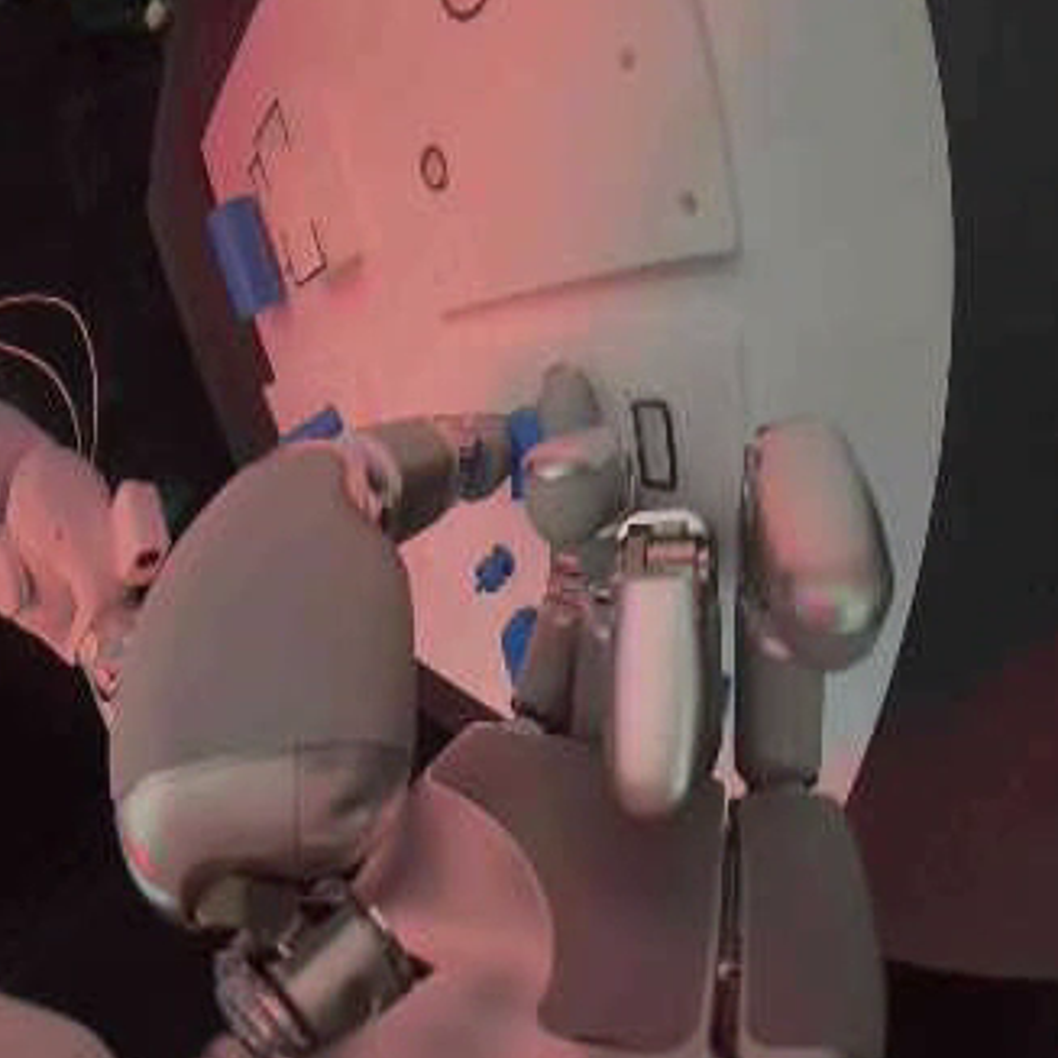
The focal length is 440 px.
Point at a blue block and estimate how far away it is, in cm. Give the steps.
Pixel: (241, 241)
Edges: (226, 201), (262, 309)
Size in pixels = sqrt((262 - 226)^2 + (309 - 201)^2) = 114 px
True size: about 5.7 cm
Depth = focal length * true size / size in pixels = 440 * 5.7 / 114 = 22.0 cm
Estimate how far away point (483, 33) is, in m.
0.097
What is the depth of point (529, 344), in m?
0.137
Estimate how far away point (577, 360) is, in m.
0.127
